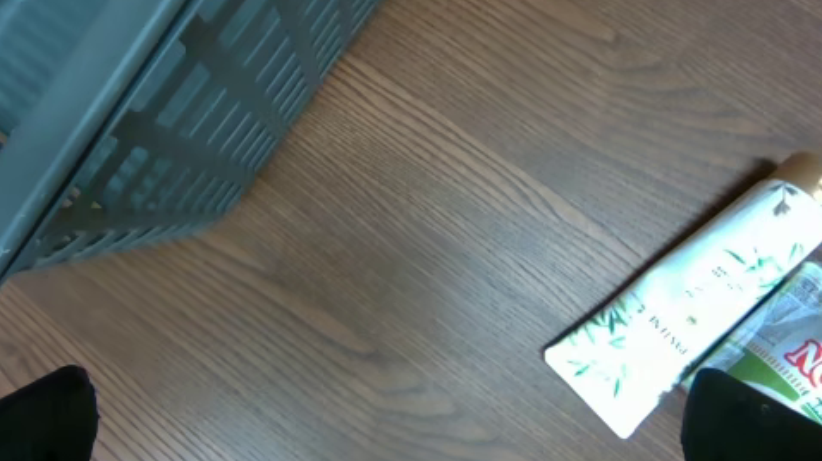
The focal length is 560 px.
[request] how far till the fingertips are even with the grey basket at (90, 38)
I need it in centimetres. Use a full sentence.
[reply] The fingertips would draw even with the grey basket at (90, 38) after a forward move of 7.3 cm.
[request] how far till the fingertips are even with the gold cap at (809, 169)
I need it in centimetres. Use a full sentence.
[reply] The fingertips would draw even with the gold cap at (809, 169) after a forward move of 25.2 cm.
[request] Report the horizontal and vertical correction that brings the gripper in line with the grey basket at (90, 38). I need it in centimetres. Use a full sentence.
[reply] Getting the TCP in line with the grey basket at (90, 38) takes 7.2 cm left and 4.8 cm up.
